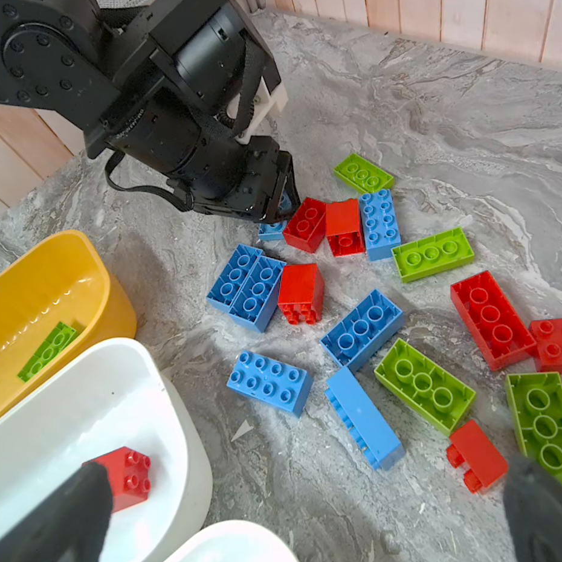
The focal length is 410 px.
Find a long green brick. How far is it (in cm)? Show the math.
Position in the image: (434, 393)
Opposite edges: (409, 406), (439, 366)
Span in the image = √((439 − 409)² + (406 − 366)²) = 50 px
True span ≈ 3.5 cm
Distance from the camera = focal length × true span ÷ span in the image = 410 × 3.5 ÷ 50 = 28.7 cm
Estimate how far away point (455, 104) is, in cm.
47.3
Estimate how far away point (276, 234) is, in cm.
43.3
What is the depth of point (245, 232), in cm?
45.9
